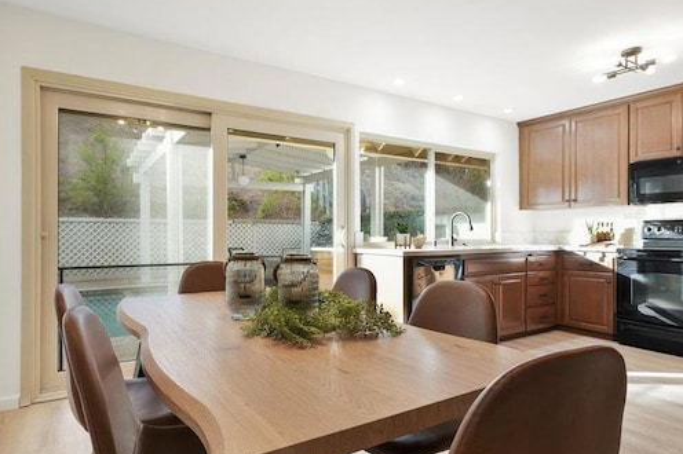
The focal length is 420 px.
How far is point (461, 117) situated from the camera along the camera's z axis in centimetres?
472

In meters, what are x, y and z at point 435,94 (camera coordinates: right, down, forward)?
(0.89, -1.27, 4.14)

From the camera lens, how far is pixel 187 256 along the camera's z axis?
10.0 ft

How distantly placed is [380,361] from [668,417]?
240cm

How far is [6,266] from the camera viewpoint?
2299 millimetres

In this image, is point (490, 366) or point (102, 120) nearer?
point (490, 366)

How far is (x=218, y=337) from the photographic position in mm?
1162

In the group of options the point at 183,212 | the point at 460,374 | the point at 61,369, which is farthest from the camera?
the point at 183,212

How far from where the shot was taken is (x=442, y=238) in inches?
187

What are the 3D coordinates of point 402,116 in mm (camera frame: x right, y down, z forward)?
(587, -1083, 4205)

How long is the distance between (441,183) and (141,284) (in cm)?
322

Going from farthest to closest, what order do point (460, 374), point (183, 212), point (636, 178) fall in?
1. point (636, 178)
2. point (183, 212)
3. point (460, 374)

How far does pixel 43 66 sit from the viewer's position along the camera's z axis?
2425mm

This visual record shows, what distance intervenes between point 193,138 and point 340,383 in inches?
106

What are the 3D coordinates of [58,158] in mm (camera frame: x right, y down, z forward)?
(-1809, -435, 2557)

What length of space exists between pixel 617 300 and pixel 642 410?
175 cm

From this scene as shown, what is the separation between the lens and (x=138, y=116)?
2.82 metres

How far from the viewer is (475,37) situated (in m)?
2.97

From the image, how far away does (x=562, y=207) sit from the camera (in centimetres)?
479

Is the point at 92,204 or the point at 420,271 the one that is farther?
the point at 420,271

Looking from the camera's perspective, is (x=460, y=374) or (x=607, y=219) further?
(x=607, y=219)

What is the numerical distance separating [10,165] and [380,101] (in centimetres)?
299

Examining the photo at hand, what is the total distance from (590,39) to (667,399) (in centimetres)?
240
